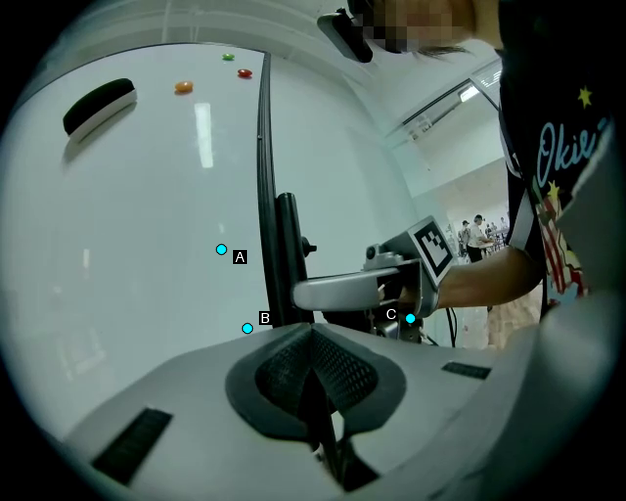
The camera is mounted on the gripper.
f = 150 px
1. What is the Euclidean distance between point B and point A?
25.0 centimetres.
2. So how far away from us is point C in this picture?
15.3 centimetres.
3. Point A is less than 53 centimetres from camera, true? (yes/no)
Yes.
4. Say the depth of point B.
38.8 centimetres.
